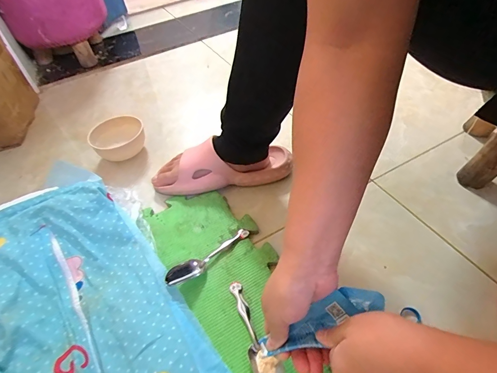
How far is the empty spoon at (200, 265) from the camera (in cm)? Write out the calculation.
Edges: (165, 281), (249, 234)
Actual span across the line of sight ≈ 14.4 cm
Span in the image = √((249 − 165)² + (281 − 234)²) = 96 px
Focal length ≈ 310 px
Distance from the camera = focal length × actual span ÷ span in the image = 310 × 14.4 ÷ 96 = 46.5 cm
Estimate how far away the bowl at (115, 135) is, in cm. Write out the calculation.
Edges: (87, 138), (145, 138)
Actual span across the line of sight ≈ 12.6 cm
Span in the image = 145 − 87 = 58 px
Distance from the camera = focal length × actual span ÷ span in the image = 310 × 12.6 ÷ 58 = 67.3 cm
